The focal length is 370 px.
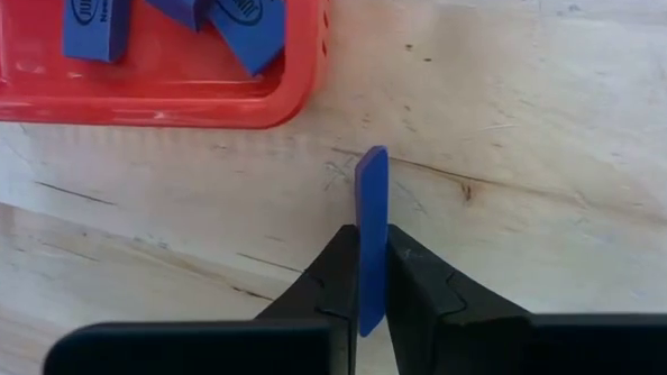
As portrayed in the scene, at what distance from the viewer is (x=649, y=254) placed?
0.10m

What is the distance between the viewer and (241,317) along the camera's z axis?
5.09 inches

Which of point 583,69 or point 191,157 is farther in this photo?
point 191,157

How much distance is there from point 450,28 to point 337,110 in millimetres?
39

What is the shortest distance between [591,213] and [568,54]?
4.3 cm

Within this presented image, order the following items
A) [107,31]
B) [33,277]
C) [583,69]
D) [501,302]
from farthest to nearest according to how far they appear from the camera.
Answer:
[33,277] > [107,31] > [583,69] > [501,302]

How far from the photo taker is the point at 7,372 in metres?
0.16

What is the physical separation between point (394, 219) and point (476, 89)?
4.4 centimetres

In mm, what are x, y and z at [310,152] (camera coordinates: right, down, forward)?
(-7, -11, 115)

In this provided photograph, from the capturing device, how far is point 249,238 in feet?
0.41

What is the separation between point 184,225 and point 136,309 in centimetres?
4.1

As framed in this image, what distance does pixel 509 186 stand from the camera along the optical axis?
10.2 centimetres

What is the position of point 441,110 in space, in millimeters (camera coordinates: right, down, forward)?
(31, -22, 104)

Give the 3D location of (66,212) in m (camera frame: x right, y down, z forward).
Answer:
(-0.103, 0.010, 0.142)

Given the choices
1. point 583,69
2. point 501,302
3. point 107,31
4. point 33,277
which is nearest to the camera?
point 501,302

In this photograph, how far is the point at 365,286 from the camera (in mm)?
95

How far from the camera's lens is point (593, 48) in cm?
9.2

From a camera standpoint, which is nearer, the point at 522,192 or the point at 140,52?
the point at 522,192

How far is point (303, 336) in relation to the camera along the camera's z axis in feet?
0.12

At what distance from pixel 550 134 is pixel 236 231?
100 millimetres

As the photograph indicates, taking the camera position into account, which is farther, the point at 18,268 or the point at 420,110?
the point at 18,268

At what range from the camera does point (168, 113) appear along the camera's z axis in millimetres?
96

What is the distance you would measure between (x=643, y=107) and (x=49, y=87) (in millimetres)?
186
